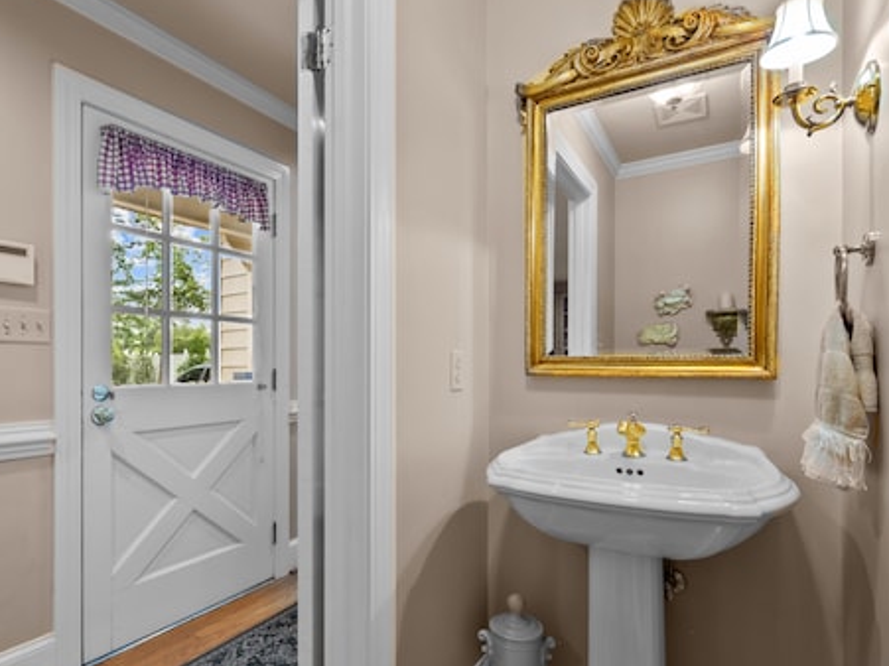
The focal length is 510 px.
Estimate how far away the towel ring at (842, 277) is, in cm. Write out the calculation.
Opposite edges: (878, 234), (845, 318)
Real size ≈ 18.7 cm
Apparent size = √((878 - 845)² + (318 - 234)²) = 90 px
Depth = focal length · real size / apparent size = 510 · 18.7 / 90 = 106.0 cm
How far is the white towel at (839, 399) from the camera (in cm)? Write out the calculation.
Opposite edges: (856, 310), (829, 484)
Real size ≈ 33.9 cm
Apparent size = √((856 - 829)² + (484 - 310)²) = 176 px
Depth = focal length · real size / apparent size = 510 · 33.9 / 176 = 98.2 cm
